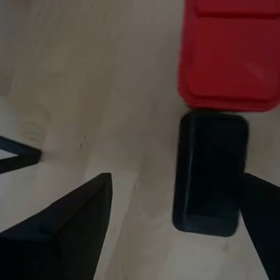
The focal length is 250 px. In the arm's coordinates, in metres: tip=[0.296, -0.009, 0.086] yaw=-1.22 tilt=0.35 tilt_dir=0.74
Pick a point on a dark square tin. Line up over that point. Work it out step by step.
Dark square tin: pixel (208, 175)
Spot straight below the gripper: (176, 183)
Offset right in the image ≈ 0.014 m
Offset up in the image ≈ 0.003 m
Image right, in the arm's axes = (cos(yaw), sin(yaw)) = (cos(-1.22), sin(-1.22)) = (0.344, -0.939)
Image up, in the arm's axes = (-sin(yaw), cos(yaw)) = (0.939, 0.344)
Move = offset right × image right + offset up × image up = 0.014 × (0.344, -0.939) + 0.003 × (0.939, 0.344) = (0.008, -0.012) m
Target = tip + move = (0.296, -0.009) + (0.008, -0.012) = (0.304, -0.021) m
Distance to move = √(0.008² + (-0.012)²) = 0.014 m
Already lined up (within 0.02 m)? 0.014 < 0.02, so yes
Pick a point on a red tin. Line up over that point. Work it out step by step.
Red tin: pixel (236, 50)
Spot straight below the gripper: (176, 183)
Offset right in the image ≈ 0.025 m
Offset up in the image ≈ 0.058 m
Image right, in the arm's axes = (cos(yaw), sin(yaw)) = (cos(-1.22), sin(-1.22)) = (0.344, -0.939)
Image up, in the arm's axes = (-sin(yaw), cos(yaw)) = (0.939, 0.344)
Move = offset right × image right + offset up × image up = 0.025 × (0.344, -0.939) + 0.058 × (0.939, 0.344) = (0.063, -0.004) m
Target = tip + move = (0.296, -0.009) + (0.063, -0.004) = (0.359, -0.013) m
Distance to move = √(0.063² + (-0.004)²) = 0.063 m
Already lined up (within 0.02 m)? 0.063 ≥ 0.02, so no
